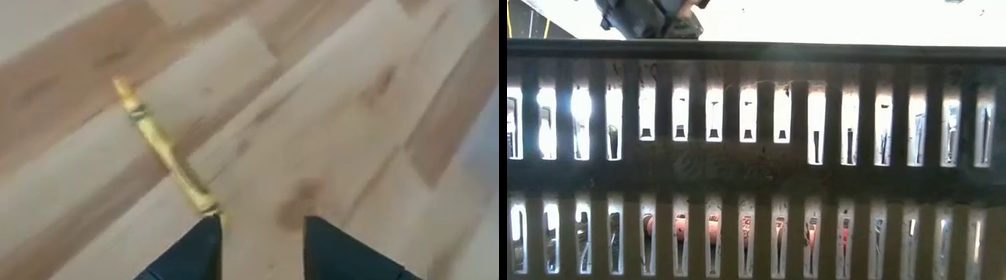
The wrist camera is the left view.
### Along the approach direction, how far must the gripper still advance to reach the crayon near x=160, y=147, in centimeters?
10.9 cm

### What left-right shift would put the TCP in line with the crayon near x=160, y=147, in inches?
left by 1.7 in

